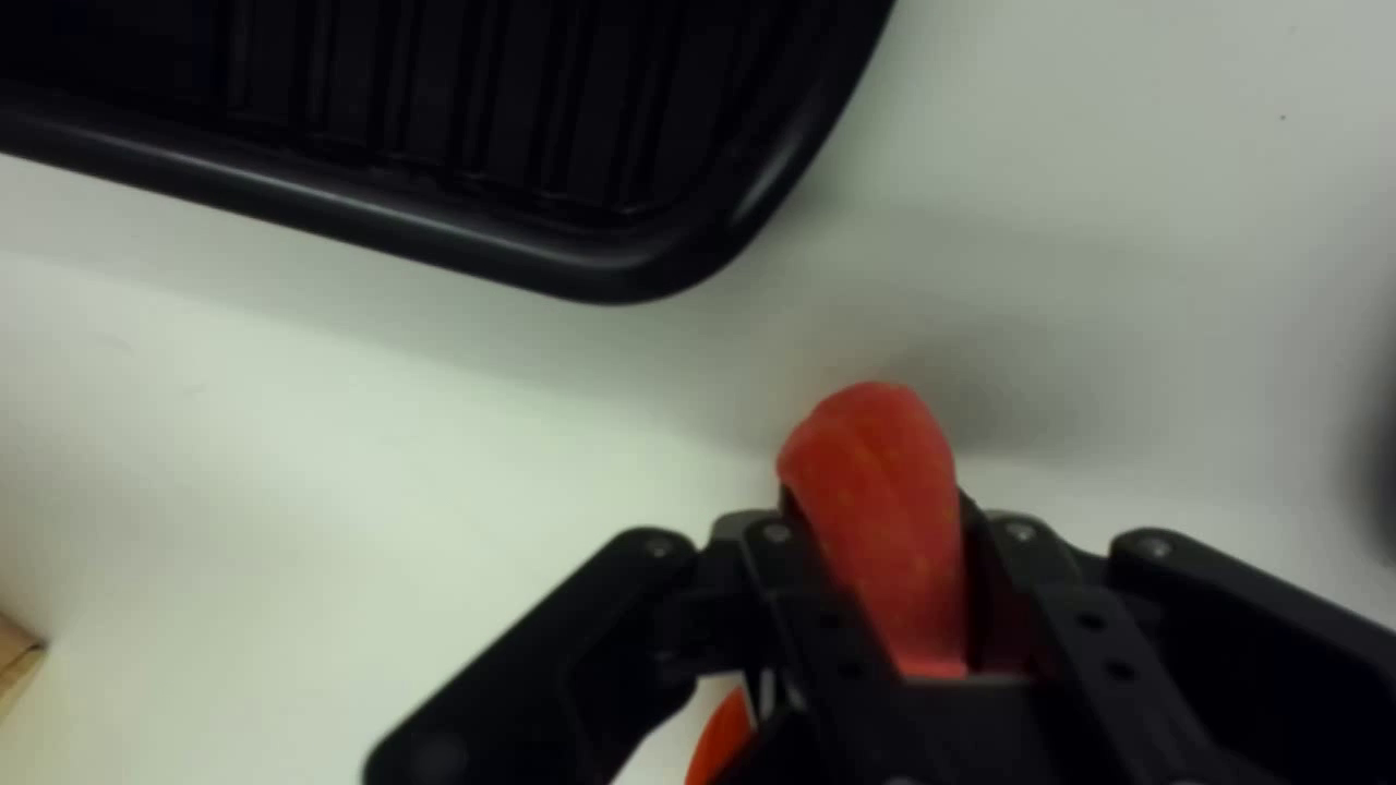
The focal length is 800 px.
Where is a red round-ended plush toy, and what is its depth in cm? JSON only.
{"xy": [871, 451], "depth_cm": 14.5}
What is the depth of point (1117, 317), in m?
0.17
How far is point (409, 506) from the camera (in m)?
0.20
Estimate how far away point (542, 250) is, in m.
0.15
